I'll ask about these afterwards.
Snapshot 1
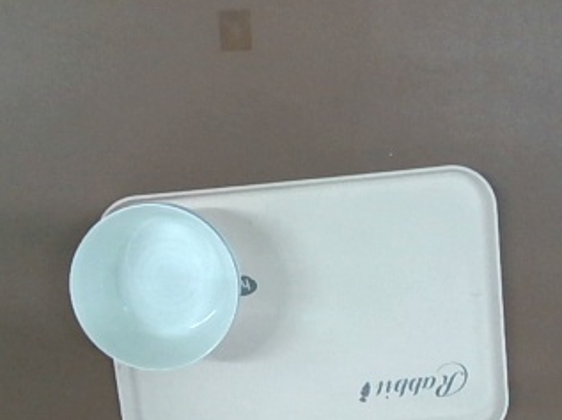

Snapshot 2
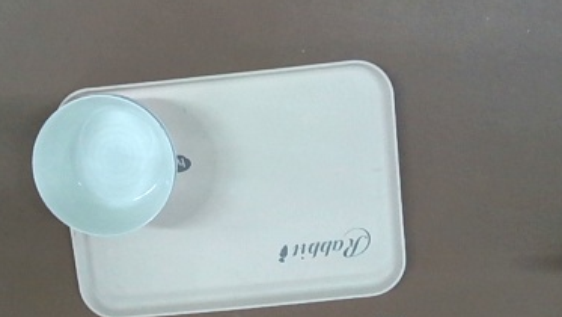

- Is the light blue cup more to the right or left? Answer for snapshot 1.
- Left
